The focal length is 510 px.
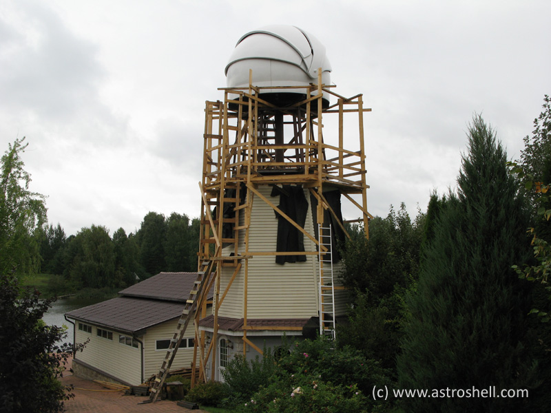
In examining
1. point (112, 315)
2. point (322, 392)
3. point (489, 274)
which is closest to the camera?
point (489, 274)

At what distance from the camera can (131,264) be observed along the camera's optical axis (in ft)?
239

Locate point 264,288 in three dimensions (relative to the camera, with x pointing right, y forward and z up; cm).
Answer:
(-36, 1723, -277)

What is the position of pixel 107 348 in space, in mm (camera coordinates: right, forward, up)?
(-8283, 25047, -7024)

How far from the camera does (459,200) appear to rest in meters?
9.07

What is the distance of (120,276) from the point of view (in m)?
67.8

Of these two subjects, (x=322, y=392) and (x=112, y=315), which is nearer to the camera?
(x=322, y=392)

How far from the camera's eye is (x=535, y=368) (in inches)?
297

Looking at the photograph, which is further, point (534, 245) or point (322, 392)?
point (322, 392)

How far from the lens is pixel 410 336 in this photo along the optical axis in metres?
9.12

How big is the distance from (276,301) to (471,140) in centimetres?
985

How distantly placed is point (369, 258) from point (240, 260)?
4.50 meters

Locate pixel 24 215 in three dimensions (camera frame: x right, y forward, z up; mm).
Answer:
(-11919, 24078, -441)

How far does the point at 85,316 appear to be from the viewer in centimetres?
2720

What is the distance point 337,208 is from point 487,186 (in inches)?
410

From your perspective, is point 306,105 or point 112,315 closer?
point 306,105

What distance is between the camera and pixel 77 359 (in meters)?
28.5

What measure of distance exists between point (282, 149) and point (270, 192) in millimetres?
1647

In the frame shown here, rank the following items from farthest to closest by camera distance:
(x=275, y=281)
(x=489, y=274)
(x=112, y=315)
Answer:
(x=112, y=315)
(x=275, y=281)
(x=489, y=274)

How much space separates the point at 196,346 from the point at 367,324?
24.6 ft

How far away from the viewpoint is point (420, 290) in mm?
9117

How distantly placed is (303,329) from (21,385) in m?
8.54

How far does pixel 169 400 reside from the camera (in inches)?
700
